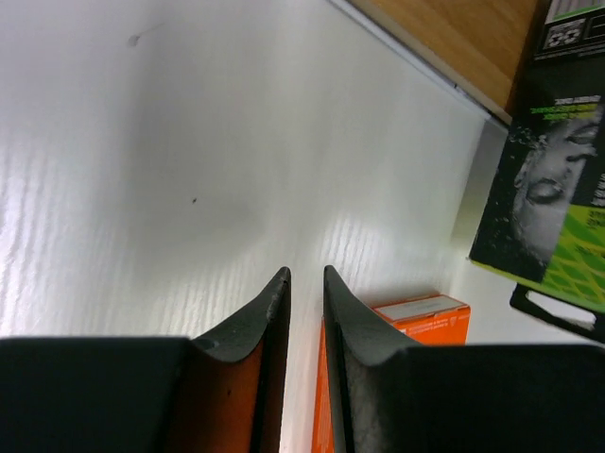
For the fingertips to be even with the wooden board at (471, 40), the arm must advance 0.129 meters.
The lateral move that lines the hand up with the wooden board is 0.093 meters right.
